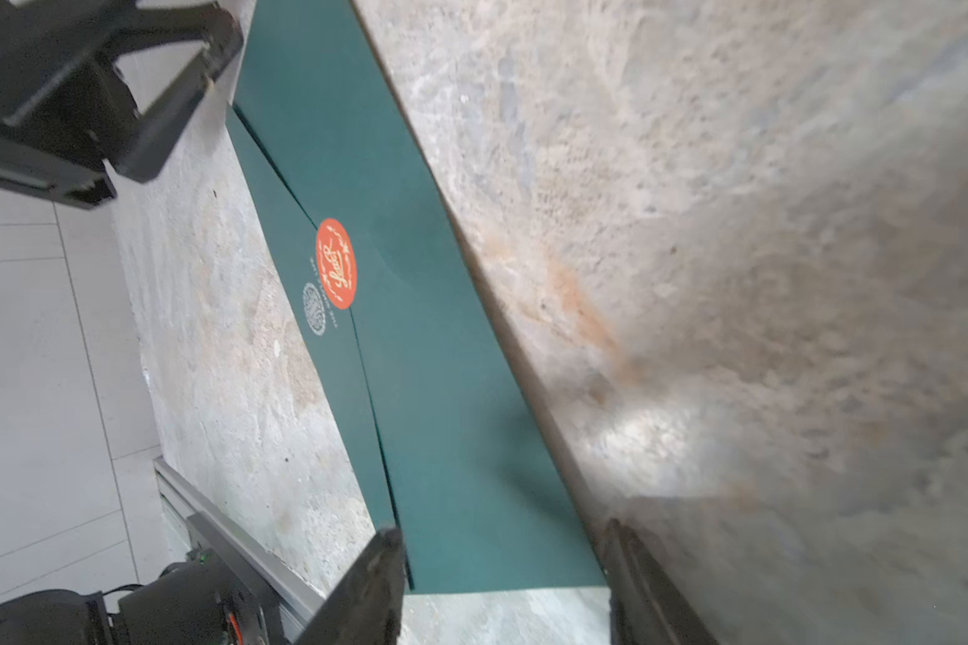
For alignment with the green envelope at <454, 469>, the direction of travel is left.
